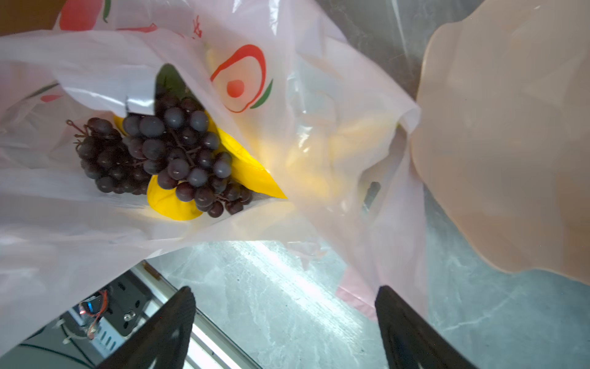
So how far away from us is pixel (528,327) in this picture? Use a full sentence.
Seen from the camera, pixel (528,327) lies at a depth of 21.5 centimetres.
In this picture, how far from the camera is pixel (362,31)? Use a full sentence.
Pixel (362,31) appears at a camera distance of 25.7 centimetres.
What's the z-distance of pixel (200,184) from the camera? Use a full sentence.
Looking through the camera, pixel (200,184) is about 19.5 centimetres away.
